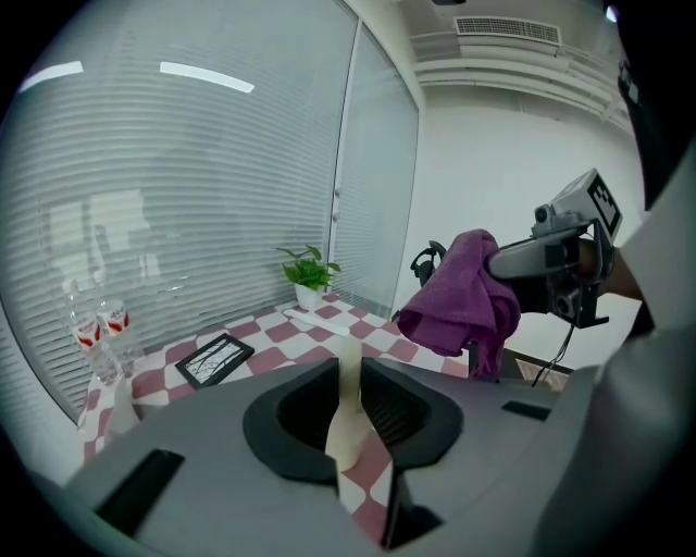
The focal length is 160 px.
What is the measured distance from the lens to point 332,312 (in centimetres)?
55.5

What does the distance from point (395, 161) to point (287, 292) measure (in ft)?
3.670

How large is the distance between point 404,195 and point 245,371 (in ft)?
4.812

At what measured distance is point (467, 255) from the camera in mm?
127

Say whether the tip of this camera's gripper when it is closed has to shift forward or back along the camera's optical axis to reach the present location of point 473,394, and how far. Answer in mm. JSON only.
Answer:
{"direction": "back", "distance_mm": 65}

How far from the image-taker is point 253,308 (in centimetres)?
50.7

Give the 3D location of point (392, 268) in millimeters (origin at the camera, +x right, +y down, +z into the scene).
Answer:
(369, -78, 1395)

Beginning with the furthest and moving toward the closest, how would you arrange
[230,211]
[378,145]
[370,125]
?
[378,145] > [370,125] > [230,211]

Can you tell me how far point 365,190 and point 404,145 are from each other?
2.281ft

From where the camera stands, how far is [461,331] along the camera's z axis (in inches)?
4.65

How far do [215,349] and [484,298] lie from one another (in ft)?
1.604

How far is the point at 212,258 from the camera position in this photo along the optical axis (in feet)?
1.229

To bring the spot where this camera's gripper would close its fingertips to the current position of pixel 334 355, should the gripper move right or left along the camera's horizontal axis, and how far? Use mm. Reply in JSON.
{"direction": "left", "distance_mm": 44}

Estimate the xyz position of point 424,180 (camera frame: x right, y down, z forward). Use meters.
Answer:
(0.692, -0.896, 1.307)

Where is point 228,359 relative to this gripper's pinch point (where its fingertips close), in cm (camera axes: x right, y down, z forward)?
(-27.1, 12.7, 17.9)

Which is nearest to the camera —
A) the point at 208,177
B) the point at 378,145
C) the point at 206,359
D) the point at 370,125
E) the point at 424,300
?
the point at 424,300

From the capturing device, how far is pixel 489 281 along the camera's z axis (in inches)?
4.62

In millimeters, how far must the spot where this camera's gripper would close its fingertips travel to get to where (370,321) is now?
430

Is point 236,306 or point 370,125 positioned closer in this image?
point 236,306

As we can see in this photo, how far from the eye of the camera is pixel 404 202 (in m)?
1.278

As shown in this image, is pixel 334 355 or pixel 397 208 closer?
pixel 334 355

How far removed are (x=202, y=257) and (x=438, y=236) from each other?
5.221ft

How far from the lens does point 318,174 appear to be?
1.890ft

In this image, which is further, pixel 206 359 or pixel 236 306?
pixel 236 306

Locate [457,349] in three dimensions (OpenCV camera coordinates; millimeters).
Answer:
(93, 63, 120)

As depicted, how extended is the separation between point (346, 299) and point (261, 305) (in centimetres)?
50.6

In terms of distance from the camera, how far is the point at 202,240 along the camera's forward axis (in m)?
0.342
